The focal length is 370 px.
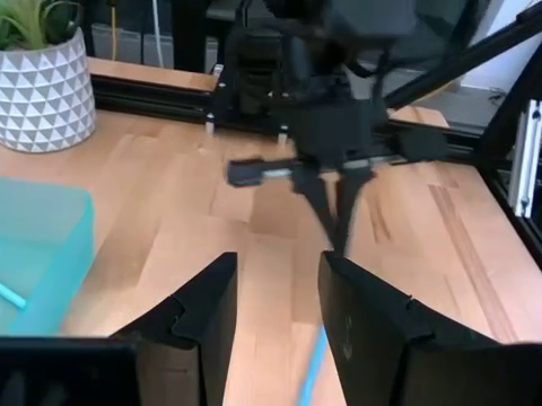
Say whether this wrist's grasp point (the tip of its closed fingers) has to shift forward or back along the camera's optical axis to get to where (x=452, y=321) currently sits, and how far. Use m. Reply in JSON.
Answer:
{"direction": "back", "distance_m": 0.042}

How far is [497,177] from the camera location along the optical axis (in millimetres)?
551

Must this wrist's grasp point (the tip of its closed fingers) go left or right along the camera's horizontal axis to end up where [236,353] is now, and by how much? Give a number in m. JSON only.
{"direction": "left", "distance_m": 0.031}

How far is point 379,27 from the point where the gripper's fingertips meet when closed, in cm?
21.0

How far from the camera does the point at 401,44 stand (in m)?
0.271

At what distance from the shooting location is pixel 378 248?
0.408 meters

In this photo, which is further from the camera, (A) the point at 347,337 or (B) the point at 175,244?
(B) the point at 175,244

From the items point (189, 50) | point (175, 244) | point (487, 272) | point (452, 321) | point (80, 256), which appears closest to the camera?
point (452, 321)

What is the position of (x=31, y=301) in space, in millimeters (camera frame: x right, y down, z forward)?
(-156, 64, 225)

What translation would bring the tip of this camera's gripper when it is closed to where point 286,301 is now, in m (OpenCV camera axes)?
(0.011, 0.070, 0.226)

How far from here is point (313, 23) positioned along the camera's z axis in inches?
11.35

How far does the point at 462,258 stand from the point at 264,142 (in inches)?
11.53

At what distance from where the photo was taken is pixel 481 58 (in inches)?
18.39

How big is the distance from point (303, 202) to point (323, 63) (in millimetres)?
183

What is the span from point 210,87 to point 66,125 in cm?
26.7

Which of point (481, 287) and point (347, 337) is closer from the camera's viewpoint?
point (347, 337)

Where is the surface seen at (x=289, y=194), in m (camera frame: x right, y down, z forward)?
(0.022, -0.010, 0.455)

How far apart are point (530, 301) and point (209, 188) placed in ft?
1.187

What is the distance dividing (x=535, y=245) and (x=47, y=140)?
1.967 ft

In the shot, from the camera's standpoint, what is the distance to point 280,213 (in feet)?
1.393

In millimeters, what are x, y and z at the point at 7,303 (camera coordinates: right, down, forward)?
(-220, 84, 287)

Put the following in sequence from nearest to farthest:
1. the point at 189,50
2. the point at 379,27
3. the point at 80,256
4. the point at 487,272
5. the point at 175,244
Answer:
the point at 379,27
the point at 80,256
the point at 175,244
the point at 487,272
the point at 189,50

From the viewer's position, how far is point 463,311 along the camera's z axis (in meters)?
0.361

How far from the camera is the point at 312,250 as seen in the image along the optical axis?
389mm

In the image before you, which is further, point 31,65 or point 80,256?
point 31,65

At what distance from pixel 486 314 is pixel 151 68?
63.6cm

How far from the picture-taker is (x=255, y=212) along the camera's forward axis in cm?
42.0
